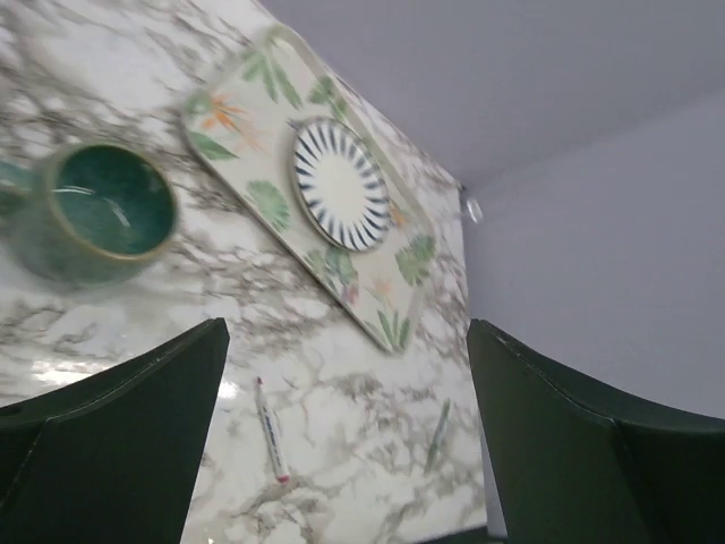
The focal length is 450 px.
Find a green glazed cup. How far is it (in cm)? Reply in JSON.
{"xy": [92, 214], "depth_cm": 36.8}
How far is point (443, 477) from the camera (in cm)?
69.8
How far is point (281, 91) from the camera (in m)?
0.608
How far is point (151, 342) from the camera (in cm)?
39.5
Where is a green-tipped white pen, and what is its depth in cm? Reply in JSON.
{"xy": [438, 433], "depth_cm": 71.7}
